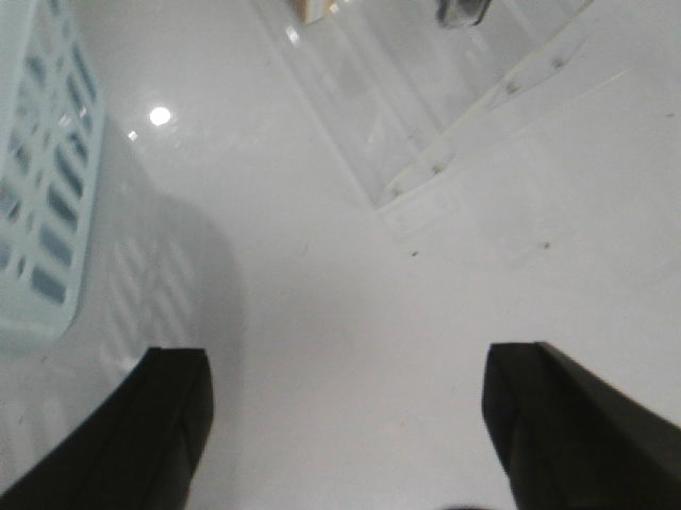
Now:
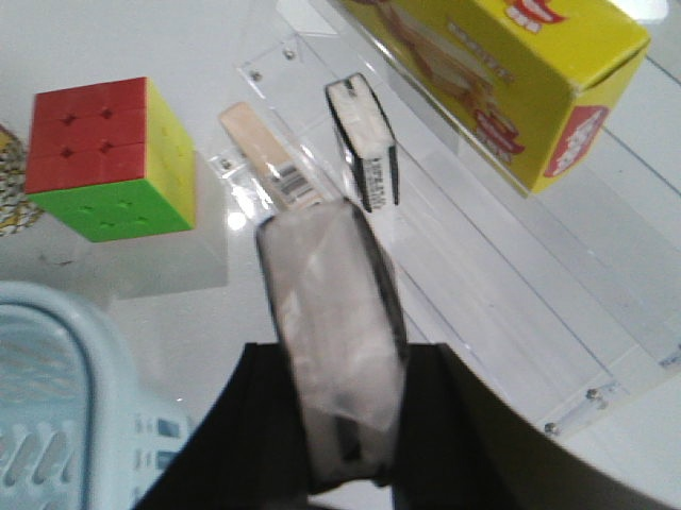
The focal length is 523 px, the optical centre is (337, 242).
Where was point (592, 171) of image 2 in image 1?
out of view
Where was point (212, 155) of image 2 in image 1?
out of view
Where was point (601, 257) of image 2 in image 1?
[554, 19]
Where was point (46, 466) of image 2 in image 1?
out of view
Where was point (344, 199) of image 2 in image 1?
moved
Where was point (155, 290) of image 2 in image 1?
out of view
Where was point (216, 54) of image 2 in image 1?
out of view
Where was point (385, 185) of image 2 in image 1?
out of view
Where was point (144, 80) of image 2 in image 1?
out of view
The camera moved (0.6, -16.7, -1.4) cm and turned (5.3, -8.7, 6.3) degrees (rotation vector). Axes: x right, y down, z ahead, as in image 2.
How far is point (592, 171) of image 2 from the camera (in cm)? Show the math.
Same point in image 1: out of view, so can't triangulate
Depth ≈ 43.3 cm
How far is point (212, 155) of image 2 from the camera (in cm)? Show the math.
Same point in image 1: out of view, so can't triangulate
Depth ≈ 46.9 cm
